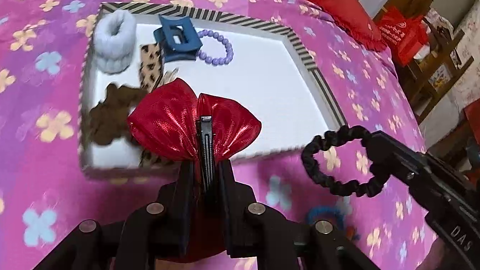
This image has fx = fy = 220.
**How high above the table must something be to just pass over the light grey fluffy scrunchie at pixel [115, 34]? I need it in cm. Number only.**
5.2

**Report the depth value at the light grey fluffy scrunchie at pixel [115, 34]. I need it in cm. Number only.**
21.4

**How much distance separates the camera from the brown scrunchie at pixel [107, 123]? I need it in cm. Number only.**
17.7

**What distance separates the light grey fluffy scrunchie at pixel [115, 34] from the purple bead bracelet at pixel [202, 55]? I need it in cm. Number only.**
12.1

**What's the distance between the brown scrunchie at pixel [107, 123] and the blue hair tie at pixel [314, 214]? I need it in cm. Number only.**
24.5

